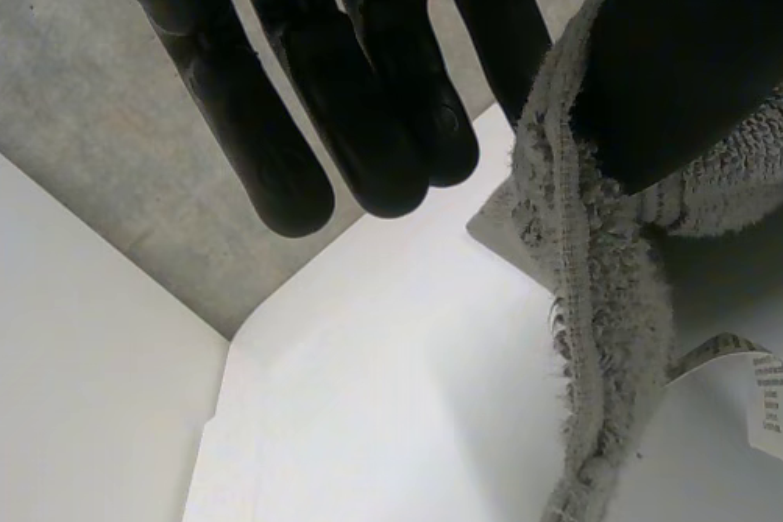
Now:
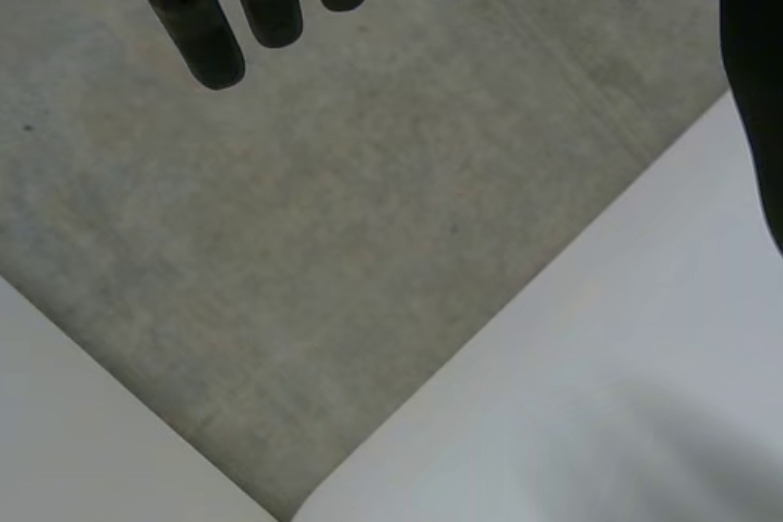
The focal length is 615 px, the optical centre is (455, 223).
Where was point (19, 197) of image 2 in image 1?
out of view
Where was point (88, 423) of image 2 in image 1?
[15, 226]
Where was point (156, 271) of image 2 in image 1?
[81, 72]
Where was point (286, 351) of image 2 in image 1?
[228, 167]
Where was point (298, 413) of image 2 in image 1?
[241, 232]
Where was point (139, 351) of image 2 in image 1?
[65, 159]
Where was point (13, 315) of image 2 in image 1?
out of view
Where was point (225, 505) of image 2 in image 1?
[168, 316]
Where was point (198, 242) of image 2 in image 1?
[129, 41]
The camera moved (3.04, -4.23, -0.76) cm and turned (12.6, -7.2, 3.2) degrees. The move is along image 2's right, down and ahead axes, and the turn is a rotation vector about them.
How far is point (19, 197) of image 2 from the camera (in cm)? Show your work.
Same point in image 1: out of view, so can't triangulate
Depth by eye ~ 60.6 cm
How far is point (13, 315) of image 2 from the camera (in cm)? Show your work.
Same point in image 1: out of view, so can't triangulate
Depth by eye ~ 57.5 cm
